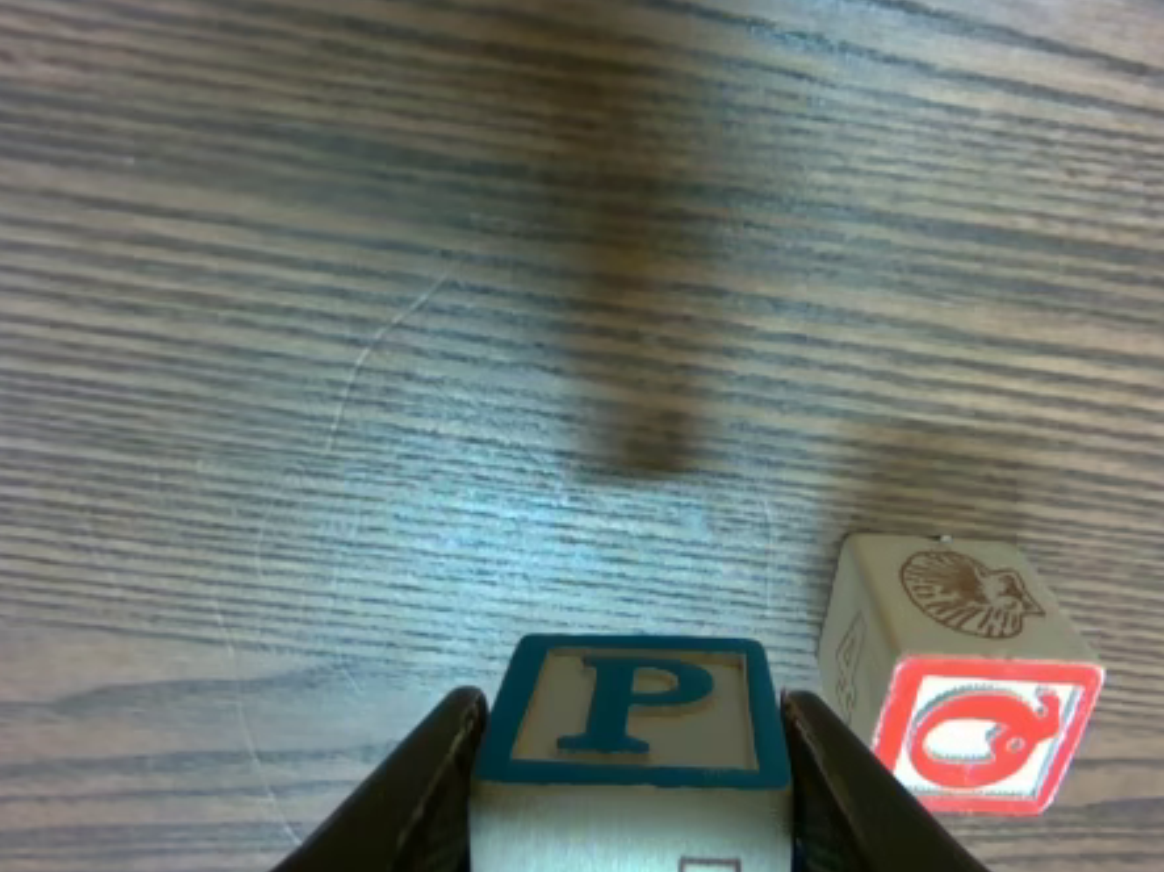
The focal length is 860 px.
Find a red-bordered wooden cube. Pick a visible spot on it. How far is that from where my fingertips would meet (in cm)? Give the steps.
Where the fingertips would meet: at (629, 737), depth ≈ 9.5 cm
Red-bordered wooden cube: at (962, 673), depth ≈ 11.5 cm
Ahead = object depth - fingertip depth = 11.5 - 9.5 = 2.0 cm
Right of the fingertips ≈ 4.5 cm
Down from the fingertips ≈ -0.1 cm
Distance = sqrt(ahead^2 + right^2 + down^2) = sqrt(2.0^2 + 4.5^2 + (-0.1)^2) = 4.9 cm
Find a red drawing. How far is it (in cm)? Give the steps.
Position in the image: (1026, 726)
Edge pixels: (910, 741), (1049, 736)
Size in the image = sqrt((1049 - 910)^2 + (741 - 736)^2) = 139 px
Real size ≈ 2.0 cm
Depth = focal length * real size / size in the image = 860 * 2.0 / 139 = 12.4 cm
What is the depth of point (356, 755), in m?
0.162
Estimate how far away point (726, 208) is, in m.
0.117
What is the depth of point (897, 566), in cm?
13.2
